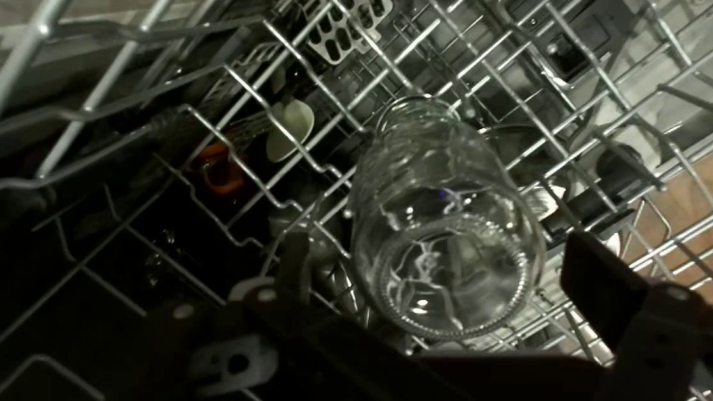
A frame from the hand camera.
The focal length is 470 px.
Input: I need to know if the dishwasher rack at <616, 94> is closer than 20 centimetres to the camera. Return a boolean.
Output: false
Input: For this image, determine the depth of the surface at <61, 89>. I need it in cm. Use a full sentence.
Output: Relative to the camera, the surface at <61, 89> sits at a depth of 30.6 centimetres.
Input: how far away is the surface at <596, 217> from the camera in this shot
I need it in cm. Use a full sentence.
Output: The camera sees the surface at <596, 217> at a depth of 30.3 centimetres.
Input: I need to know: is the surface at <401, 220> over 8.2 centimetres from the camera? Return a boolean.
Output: true
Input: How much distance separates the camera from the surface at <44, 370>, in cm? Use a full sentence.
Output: The surface at <44, 370> appears at a camera distance of 22.4 centimetres.
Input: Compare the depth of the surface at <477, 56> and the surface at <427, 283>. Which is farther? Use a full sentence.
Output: Between the surface at <477, 56> and the surface at <427, 283>, the one lying at greater depth is the surface at <477, 56>.
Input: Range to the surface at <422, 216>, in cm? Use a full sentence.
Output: The estimated depth of the surface at <422, 216> from the camera is 17.6 centimetres.
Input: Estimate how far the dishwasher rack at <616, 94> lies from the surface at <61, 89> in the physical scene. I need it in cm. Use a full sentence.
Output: A string stretched from the surface at <61, 89> to the dishwasher rack at <616, 94> would measure 35.7 centimetres.
